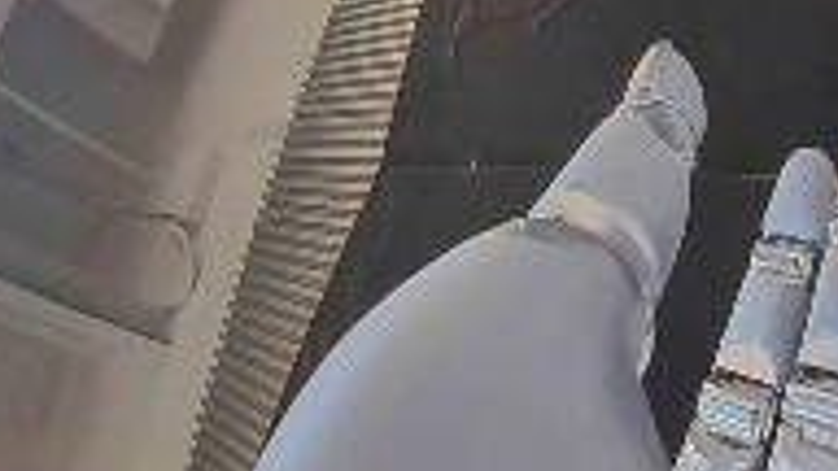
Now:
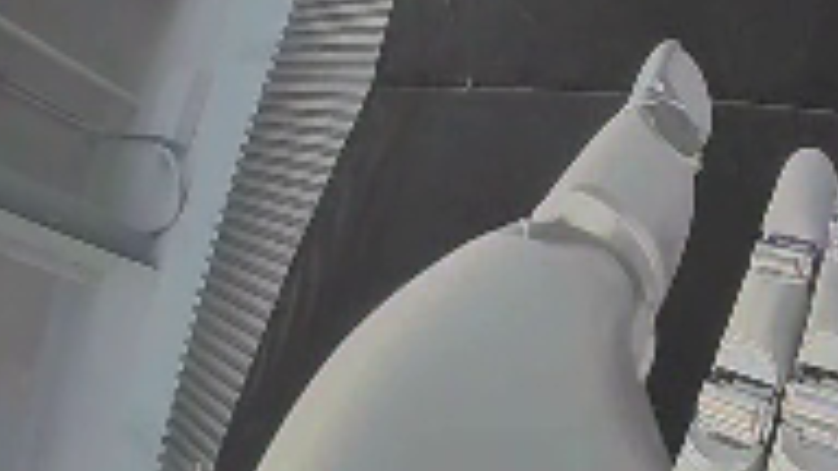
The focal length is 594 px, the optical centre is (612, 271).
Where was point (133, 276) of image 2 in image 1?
[146, 354]
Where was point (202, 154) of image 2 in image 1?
[215, 233]
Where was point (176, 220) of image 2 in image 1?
[189, 297]
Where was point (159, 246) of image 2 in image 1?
[172, 323]
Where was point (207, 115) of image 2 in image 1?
[219, 194]
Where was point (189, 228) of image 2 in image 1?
[202, 306]
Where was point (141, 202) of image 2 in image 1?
[155, 280]
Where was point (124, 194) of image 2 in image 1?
[137, 271]
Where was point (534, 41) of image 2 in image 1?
[537, 122]
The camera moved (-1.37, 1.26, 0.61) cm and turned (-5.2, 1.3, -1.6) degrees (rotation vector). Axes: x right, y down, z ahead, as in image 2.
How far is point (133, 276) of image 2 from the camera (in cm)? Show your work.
Same point in image 1: (146, 354)
Lens distortion: too large to triangulate
Depth ≈ 150.6 cm
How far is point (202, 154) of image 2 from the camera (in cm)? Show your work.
Same point in image 1: (215, 233)
Lens distortion: too large to triangulate
Depth ≈ 155.9 cm
